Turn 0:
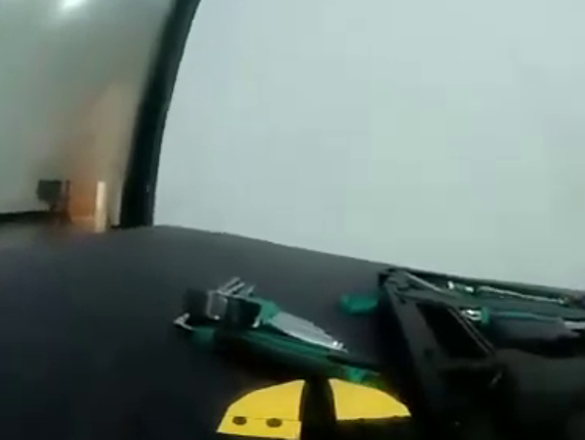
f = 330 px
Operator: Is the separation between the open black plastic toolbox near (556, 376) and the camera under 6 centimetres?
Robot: Nope.
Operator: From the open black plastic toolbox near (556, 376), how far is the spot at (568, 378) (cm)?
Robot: Around 0.8 centimetres.
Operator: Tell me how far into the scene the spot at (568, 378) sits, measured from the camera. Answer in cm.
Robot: Around 11.4 centimetres.
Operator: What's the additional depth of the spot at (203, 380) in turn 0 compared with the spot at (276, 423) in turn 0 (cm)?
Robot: Around 8.0 centimetres.
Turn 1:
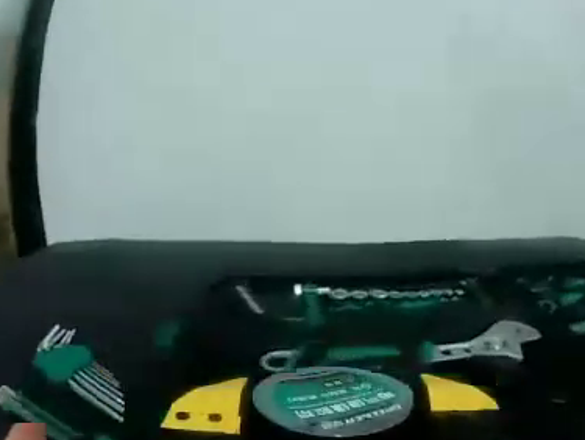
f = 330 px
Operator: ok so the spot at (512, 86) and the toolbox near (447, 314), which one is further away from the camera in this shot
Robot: The spot at (512, 86).
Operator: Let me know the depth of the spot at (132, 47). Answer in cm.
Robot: Around 49.7 centimetres.
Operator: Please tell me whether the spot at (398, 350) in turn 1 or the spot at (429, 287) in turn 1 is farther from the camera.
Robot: The spot at (429, 287) in turn 1.
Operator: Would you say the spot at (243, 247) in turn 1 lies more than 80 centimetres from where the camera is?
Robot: Nope.
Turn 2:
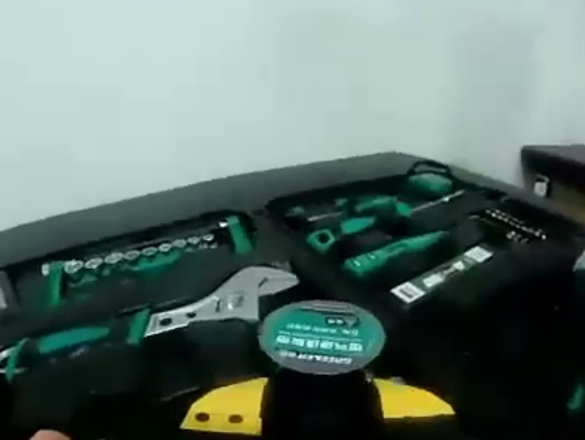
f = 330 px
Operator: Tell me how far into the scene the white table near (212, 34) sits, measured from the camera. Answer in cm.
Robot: Around 45.9 centimetres.
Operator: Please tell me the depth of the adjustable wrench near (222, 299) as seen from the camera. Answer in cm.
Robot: Around 18.7 centimetres.
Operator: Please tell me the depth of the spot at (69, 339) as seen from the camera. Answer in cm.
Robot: Around 14.6 centimetres.
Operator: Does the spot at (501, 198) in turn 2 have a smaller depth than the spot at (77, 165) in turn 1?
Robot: Yep.
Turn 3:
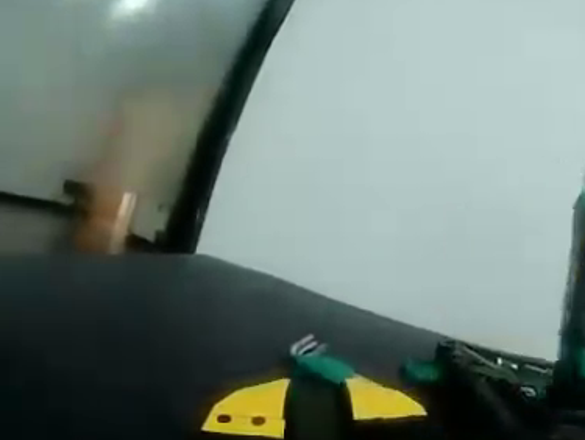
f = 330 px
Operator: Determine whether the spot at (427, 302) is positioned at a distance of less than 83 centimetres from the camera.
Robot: Yep.
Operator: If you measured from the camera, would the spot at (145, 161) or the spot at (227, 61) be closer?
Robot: The spot at (145, 161).
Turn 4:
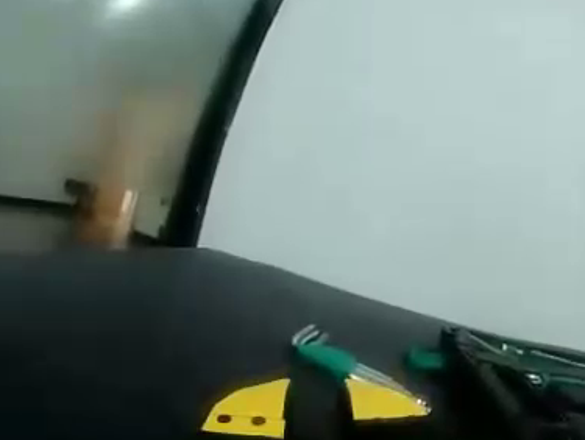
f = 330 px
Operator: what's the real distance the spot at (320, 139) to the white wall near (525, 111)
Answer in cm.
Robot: Around 44.6 centimetres.
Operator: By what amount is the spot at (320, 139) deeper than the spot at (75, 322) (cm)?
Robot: Around 47.2 centimetres.
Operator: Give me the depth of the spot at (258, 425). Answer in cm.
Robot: Around 8.3 centimetres.
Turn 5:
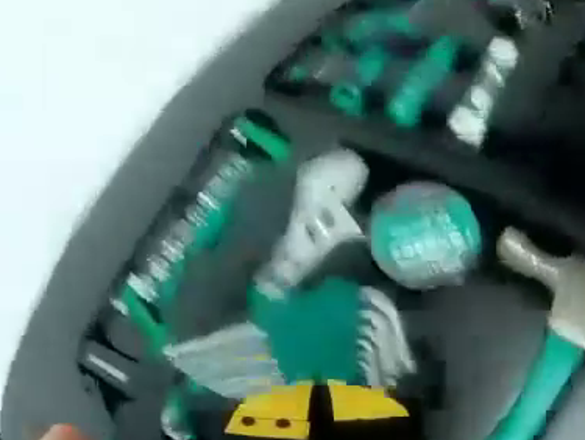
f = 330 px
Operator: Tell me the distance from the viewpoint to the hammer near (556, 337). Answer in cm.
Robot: Around 10.1 centimetres.
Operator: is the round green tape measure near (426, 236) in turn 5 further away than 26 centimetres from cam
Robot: Nope.
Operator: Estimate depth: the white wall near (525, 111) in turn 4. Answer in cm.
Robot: Around 54.5 centimetres.
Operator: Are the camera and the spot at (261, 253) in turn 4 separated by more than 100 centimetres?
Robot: Nope.
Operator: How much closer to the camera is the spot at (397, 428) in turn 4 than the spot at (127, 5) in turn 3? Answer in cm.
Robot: 28.8 centimetres.
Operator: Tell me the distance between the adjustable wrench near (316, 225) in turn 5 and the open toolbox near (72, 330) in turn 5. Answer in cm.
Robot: Around 30.5 centimetres.
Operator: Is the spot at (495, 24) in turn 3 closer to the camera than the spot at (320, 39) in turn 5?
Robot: Nope.
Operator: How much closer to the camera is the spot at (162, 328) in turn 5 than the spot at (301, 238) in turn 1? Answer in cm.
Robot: 37.1 centimetres.
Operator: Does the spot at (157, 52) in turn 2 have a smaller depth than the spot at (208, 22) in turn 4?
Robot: Yep.
